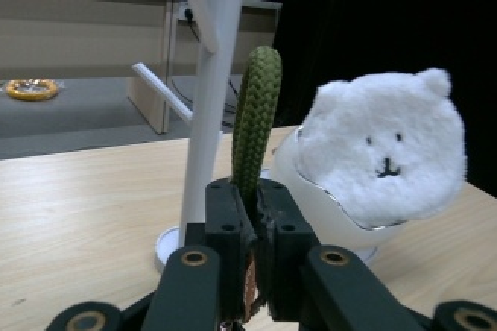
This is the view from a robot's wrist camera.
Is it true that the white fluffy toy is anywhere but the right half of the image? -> no
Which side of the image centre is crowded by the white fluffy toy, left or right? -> right
